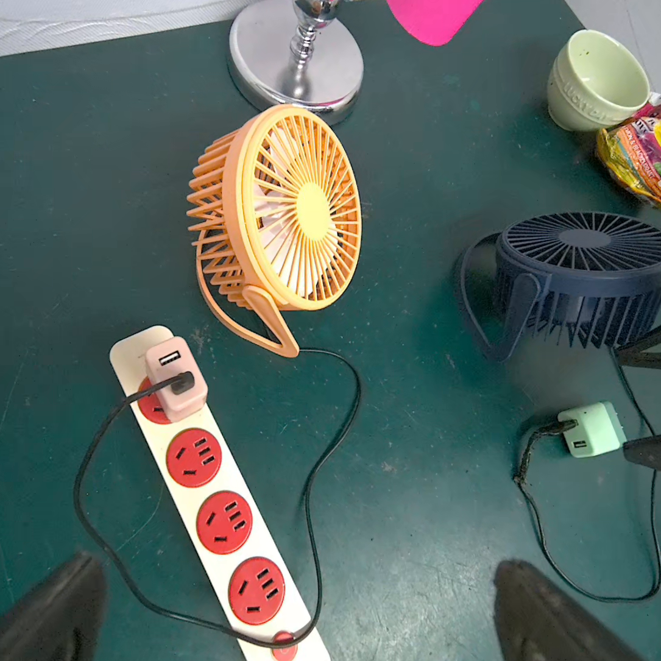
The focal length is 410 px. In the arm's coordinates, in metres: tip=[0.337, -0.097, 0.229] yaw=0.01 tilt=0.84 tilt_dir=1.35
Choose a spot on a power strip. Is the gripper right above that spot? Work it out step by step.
Power strip: pixel (211, 493)
Spot straight below the gripper: (232, 534)
Error right in the picture: about -0.016 m
Error up in the picture: about 0.024 m
Picture right, in the arm's axes = (cos(yaw), sin(yaw)) = (cos(0.01), sin(0.01)) = (1.000, 0.010)
Picture up, in the arm's axes = (-sin(yaw), cos(yaw)) = (-0.010, 1.000)
Move = error right * picture right + error up * picture up = -0.016 * (1.000, 0.010) + 0.024 * (-0.010, 1.000) = (-0.016, 0.024) m
Target = tip + move = (0.337, -0.097) + (-0.016, 0.024) = (0.321, -0.073) m
Distance to move = sqrt((-0.016)^2 + 0.024^2) = 0.029 m
Lined up (within 0.02 m)? 0.029 >= 0.02, so no
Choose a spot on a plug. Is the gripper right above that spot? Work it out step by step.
Plug: pixel (170, 361)
Spot straight below the gripper: (232, 534)
Error right in the picture: about -0.046 m
Error up in the picture: about 0.092 m
Picture right, in the arm's axes = (cos(yaw), sin(yaw)) = (cos(0.01), sin(0.01)) = (1.000, 0.010)
Picture up, in the arm's axes = (-sin(yaw), cos(yaw)) = (-0.010, 1.000)
Move = error right * picture right + error up * picture up = -0.046 * (1.000, 0.010) + 0.092 * (-0.010, 1.000) = (-0.047, 0.092) m
Target = tip + move = (0.337, -0.097) + (-0.047, 0.092) = (0.290, -0.005) m
Distance to move = sqrt((-0.047)^2 + 0.092^2) = 0.103 m
Lined up (within 0.02 m)? 0.103 >= 0.02, so no
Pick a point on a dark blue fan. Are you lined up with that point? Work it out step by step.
Dark blue fan: pixel (584, 267)
Spot straight below the gripper: (232, 534)
Error right in the picture: about 0.255 m
Error up in the picture: about 0.177 m
Picture right, in the arm's axes = (cos(yaw), sin(yaw)) = (cos(0.01), sin(0.01)) = (1.000, 0.010)
Picture up, in the arm's axes = (-sin(yaw), cos(yaw)) = (-0.010, 1.000)
Move = error right * picture right + error up * picture up = 0.255 * (1.000, 0.010) + 0.177 * (-0.010, 1.000) = (0.253, 0.180) m
Target = tip + move = (0.337, -0.097) + (0.253, 0.180) = (0.590, 0.083) m
Distance to move = sqrt(0.253^2 + 0.180^2) = 0.310 m
Lined up (within 0.02 m)? 0.310 >= 0.02, so no
